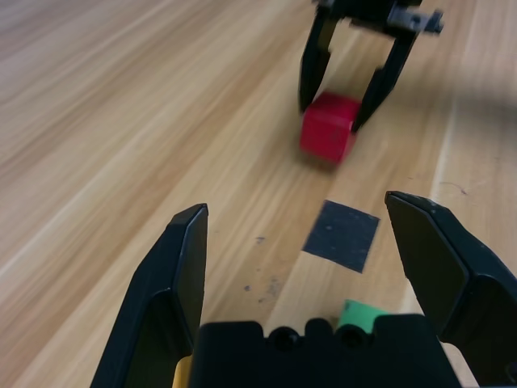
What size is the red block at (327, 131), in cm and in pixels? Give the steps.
Actual size ≈ 5.4 cm
Edges: (319, 156), (340, 95)
Size in the image = √((340 - 319)² + (156 - 95)²) = 65 px
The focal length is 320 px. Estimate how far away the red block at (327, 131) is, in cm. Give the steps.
Distance = focal length × actual size / size in the image = 320 × 5.4 / 65 = 26.6 cm
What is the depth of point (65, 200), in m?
0.30
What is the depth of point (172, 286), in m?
0.08
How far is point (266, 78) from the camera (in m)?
0.40
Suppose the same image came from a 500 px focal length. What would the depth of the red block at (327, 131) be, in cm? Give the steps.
Distance = focal length × actual size / size in the image = 500 × 5.4 / 65 = 41.5 cm
